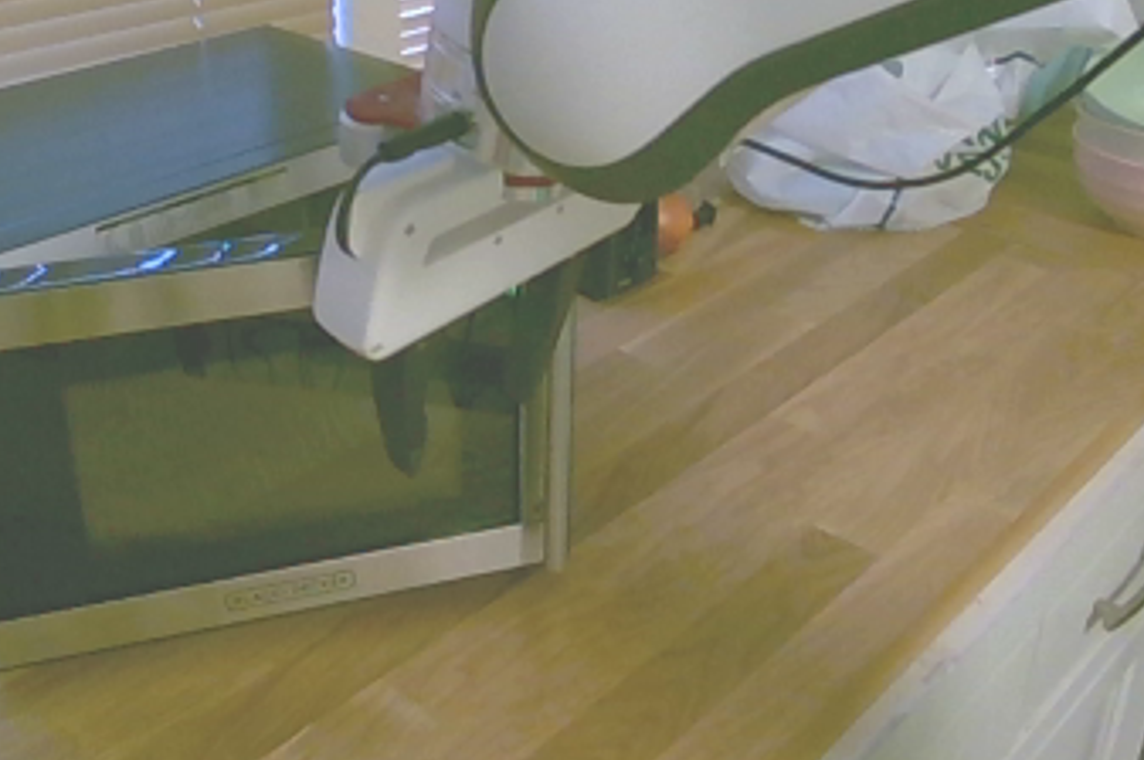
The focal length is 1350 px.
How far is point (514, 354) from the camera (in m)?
0.707
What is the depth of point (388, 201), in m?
0.539
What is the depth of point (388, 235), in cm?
53.7
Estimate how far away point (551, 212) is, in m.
0.621
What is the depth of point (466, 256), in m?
0.584
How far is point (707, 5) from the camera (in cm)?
38.8
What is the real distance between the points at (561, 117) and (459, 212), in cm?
15.2
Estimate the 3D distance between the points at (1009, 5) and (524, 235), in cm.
29.0
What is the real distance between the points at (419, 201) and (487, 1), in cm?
12.7
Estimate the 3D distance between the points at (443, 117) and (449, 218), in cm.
4.3
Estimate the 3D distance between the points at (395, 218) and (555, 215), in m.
0.113
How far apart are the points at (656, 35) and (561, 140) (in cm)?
4.7
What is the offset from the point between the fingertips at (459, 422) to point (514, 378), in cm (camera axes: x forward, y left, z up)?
2.2, -2.9, 2.1
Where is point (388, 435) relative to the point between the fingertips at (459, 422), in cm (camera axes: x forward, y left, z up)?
-3.8, 3.4, -0.2
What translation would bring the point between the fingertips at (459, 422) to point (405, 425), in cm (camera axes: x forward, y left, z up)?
-5.5, 2.6, 0.6
